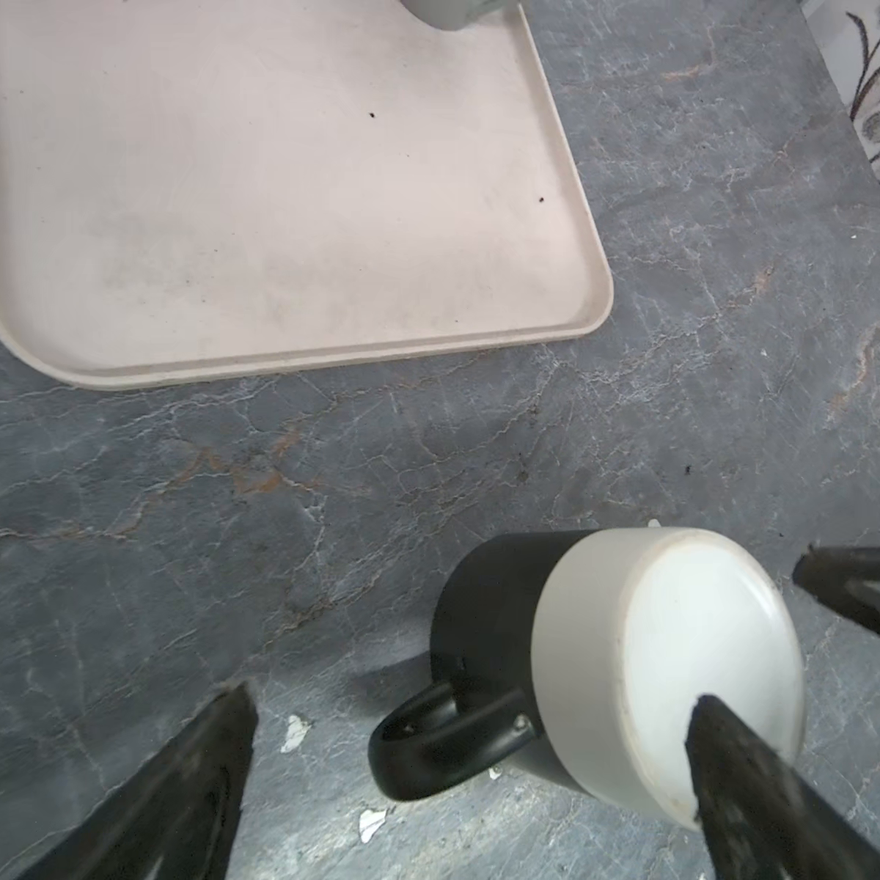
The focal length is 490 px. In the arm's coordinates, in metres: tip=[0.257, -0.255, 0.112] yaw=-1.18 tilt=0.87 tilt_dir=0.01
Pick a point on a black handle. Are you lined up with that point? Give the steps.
Black handle: at (433, 743)
Spot straight below the gripper: (352, 665)
Offset right in the picture ≈ 0.011 m
Offset up in the picture ≈ -0.014 m
Picture right, in the arm's axes = (cos(yaw), sin(yaw)) = (cos(-1.18), sin(-1.18)) = (0.381, -0.925)
Picture up, in the arm's axes = (-sin(yaw), cos(yaw)) = (0.925, 0.381)
Move = offset right × picture right + offset up × picture up = 0.011 × (0.381, -0.925) + (-0.014) × (0.925, 0.381) = (-0.009, -0.016) m
New position = tip + move = (0.257, -0.255) + (-0.009, -0.016) = (0.248, -0.271) m
Length of the move = √((-0.009)² + (-0.016)²) = 0.018 m
Lined up (within 0.02 m)? 0.018 < 0.02, so yes
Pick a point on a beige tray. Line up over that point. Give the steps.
Beige tray: at (271, 185)
Spot straight below the gripper: (352, 665)
Offset right in the picture ≈ -0.051 m
Offset up in the picture ≈ 0.189 m
Picture right, in the arm's axes = (cos(yaw), sin(yaw)) = (cos(-1.18), sin(-1.18)) = (0.381, -0.925)
Picture up, in the arm's axes = (-sin(yaw), cos(yaw)) = (0.925, 0.381)
Move = offset right × picture right + offset up × picture up = -0.051 × (0.381, -0.925) + 0.189 × (0.925, 0.381) = (0.155, 0.119) m
New position = tip + move = (0.257, -0.255) + (0.155, 0.119) = (0.412, -0.136) m
Length of the move = √(0.155² + 0.119²) = 0.195 m
Lined up already (within 0.02 m)? 0.195 ≥ 0.02, so no
